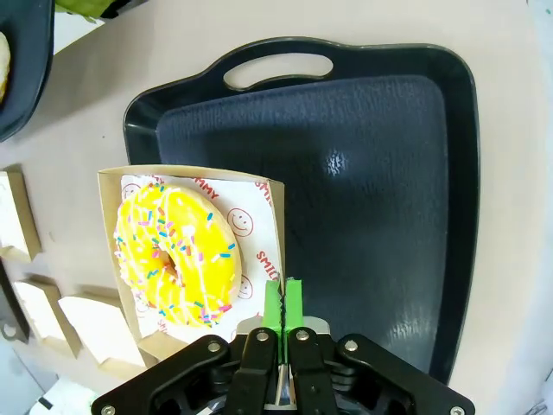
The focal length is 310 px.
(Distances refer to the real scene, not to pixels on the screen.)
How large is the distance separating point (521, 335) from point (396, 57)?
303mm

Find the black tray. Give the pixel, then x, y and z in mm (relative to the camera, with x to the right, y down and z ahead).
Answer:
[363, 191], at (68, -18, 243)

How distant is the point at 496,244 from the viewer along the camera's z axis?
0.227 m

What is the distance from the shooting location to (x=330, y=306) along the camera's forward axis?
0.282m

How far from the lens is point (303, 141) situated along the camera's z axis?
0.243 m

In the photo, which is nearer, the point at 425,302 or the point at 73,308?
the point at 425,302

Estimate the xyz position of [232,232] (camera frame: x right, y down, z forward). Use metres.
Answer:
(-0.024, 0.009, 0.160)

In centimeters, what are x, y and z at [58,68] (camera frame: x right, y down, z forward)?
(-27.0, -17.9, 28.8)

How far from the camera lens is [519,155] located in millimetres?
200

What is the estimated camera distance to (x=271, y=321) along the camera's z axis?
4.71 inches

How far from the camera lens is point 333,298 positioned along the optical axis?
27.9 centimetres

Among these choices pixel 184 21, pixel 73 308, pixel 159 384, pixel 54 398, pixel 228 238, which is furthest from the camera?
pixel 54 398

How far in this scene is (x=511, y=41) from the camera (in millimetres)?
174

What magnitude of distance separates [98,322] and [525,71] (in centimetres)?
57.7

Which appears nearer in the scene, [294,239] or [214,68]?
[214,68]

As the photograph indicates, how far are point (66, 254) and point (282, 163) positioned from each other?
1.135 feet

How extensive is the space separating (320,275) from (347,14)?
0.222 metres

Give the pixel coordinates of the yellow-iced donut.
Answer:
[177,254]

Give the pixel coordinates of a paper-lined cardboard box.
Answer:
(113, 185)

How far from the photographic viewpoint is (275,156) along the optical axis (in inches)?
9.93
